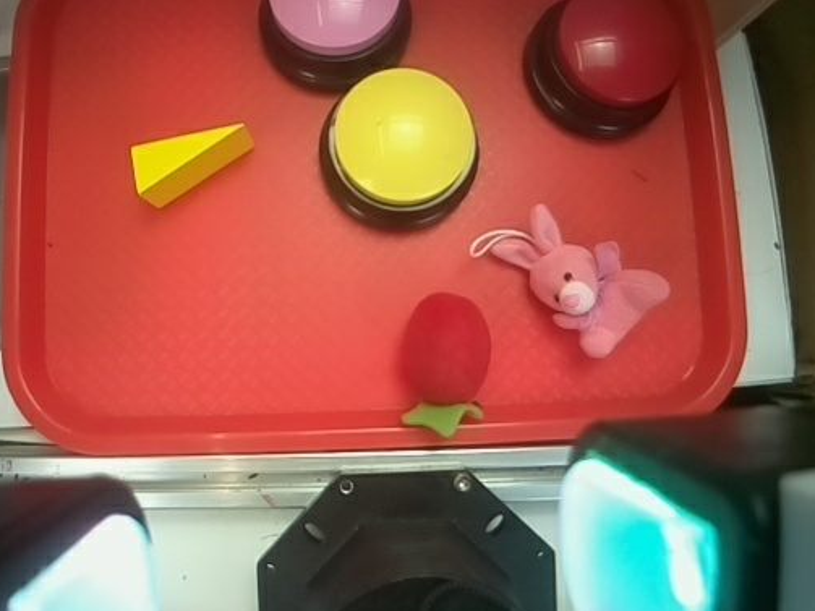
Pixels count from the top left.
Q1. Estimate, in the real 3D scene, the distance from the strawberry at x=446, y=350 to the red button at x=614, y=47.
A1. About 18.6 cm.

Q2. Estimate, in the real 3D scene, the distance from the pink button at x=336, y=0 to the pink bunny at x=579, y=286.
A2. About 19.1 cm.

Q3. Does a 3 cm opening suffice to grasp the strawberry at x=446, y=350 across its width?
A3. no

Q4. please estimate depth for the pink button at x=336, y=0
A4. 27.0 cm from the camera.

